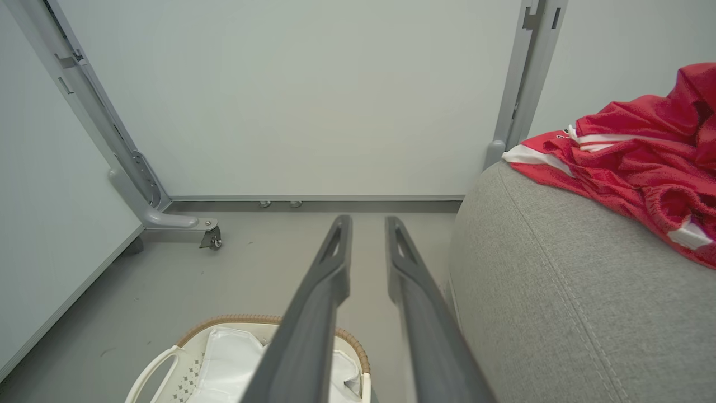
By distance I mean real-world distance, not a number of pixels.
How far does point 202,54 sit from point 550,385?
2.660ft

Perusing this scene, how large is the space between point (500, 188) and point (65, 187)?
0.860 m

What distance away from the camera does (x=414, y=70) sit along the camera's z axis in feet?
1.883

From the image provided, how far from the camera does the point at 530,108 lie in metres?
0.594

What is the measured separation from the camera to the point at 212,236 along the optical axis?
762 millimetres

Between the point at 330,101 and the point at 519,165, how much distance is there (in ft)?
1.460

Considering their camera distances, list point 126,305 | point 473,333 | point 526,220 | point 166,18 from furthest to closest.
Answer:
point 126,305, point 166,18, point 473,333, point 526,220

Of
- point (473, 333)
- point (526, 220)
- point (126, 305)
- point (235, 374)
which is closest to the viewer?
point (526, 220)

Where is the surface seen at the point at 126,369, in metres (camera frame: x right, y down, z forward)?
(-0.484, 0.302, 0.539)

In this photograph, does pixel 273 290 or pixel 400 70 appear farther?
pixel 273 290

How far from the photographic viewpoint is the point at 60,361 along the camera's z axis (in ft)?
1.827

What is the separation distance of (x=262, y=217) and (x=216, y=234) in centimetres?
16.1

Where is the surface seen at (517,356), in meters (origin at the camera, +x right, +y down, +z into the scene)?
(0.146, 0.123, 0.249)

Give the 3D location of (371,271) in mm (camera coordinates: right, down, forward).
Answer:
(30, 120, 687)

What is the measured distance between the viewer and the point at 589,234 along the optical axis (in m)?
0.251

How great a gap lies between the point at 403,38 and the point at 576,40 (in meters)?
0.331

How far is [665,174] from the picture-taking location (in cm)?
22.4

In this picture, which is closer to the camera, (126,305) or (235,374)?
(235,374)

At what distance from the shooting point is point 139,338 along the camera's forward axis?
0.592 metres

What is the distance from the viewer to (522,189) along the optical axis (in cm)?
33.4

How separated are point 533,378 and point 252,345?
15.77 inches

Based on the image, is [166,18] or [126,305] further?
[126,305]

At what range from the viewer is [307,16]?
20.97 inches
